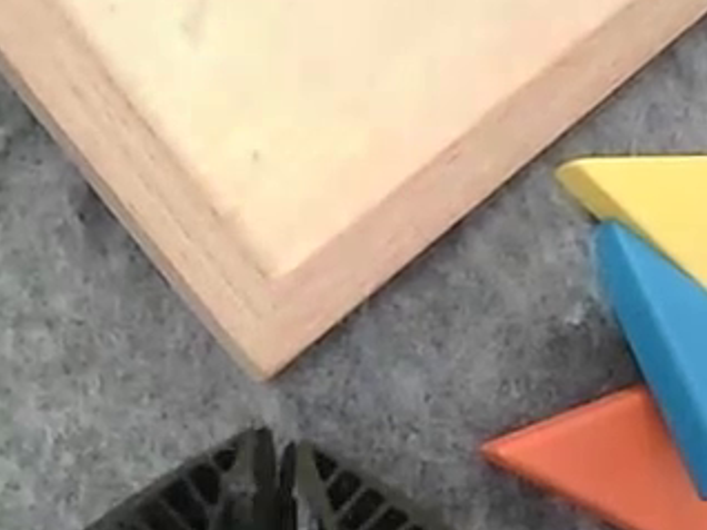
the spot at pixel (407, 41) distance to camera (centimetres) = 17
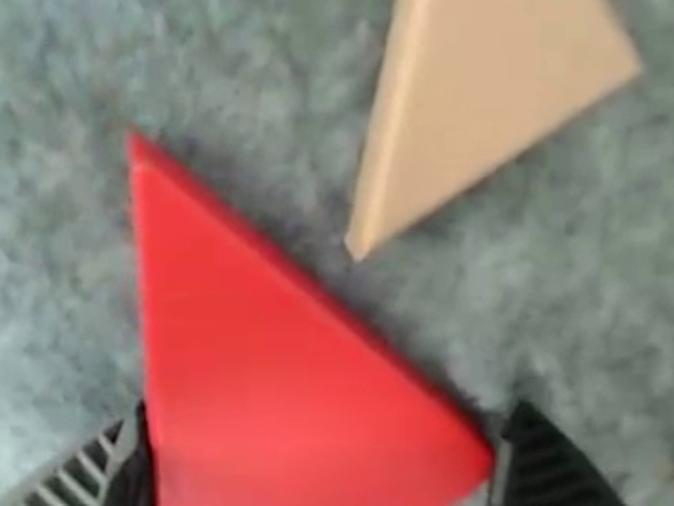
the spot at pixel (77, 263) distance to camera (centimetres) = 10
